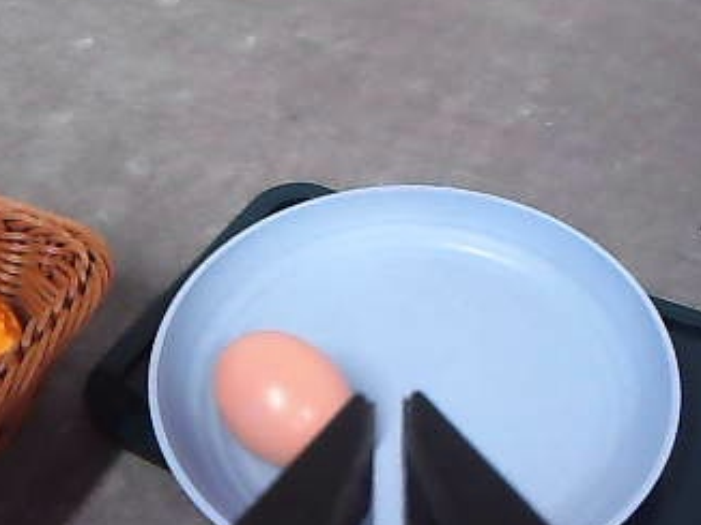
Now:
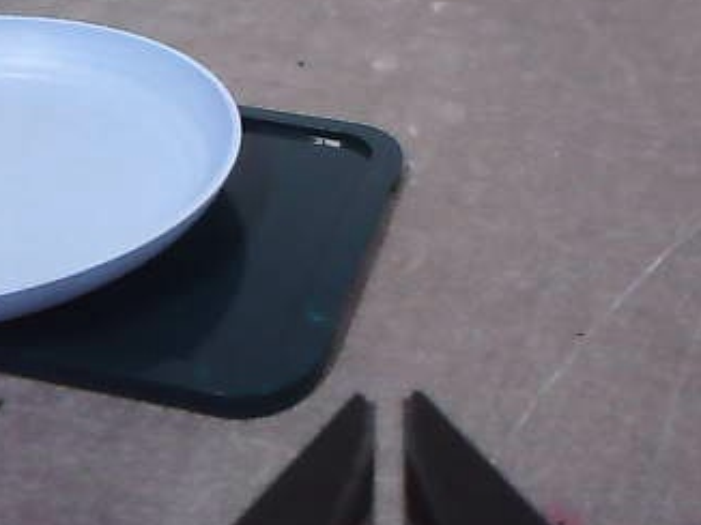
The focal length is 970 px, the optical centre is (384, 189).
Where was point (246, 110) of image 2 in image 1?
[660, 304]
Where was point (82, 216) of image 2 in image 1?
[522, 436]
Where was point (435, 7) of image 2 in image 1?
out of view
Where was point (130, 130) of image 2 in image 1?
[556, 330]
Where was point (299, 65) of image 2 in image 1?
out of view
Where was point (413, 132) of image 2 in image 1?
out of view
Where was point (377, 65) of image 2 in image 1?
out of view
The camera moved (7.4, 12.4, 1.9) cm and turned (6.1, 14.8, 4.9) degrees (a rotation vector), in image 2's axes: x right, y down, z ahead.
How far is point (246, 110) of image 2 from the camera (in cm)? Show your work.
In image 1: (660, 304)
Lens distortion: small
With the camera's turn undone = (660, 304) rotated by (-6.1, -14.8, -4.9) degrees = (418, 391)
Parallax in y = 391 - 110 = 281 px
Pixels from centre = 391 - 189 = 202 px
Depth = (focal length * move down - pixels from centre * move ahead) / parallax = (970 * 12.4 - 202 * 1.9) / 281 = (12028 - 383.8) / 281 = 11644.2 / 281 = 41.4 cm
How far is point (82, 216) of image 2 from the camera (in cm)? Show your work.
In image 1: (522, 436)
Lens distortion: small
With the camera's turn undone = (522, 436) rotated by (-6.1, -14.8, -4.9) degrees = (296, 546)
Parallax in y = 546 - 216 = 330 px
Pixels from centre = 546 - 189 = 357 px
Depth = (focal length * move down - pixels from centre * move ahead) / parallax = (970 * 12.4 - 357 * 1.9) / 330 = (12028 - 678.3) / 330 = 11349.7 / 330 = 34.4 cm
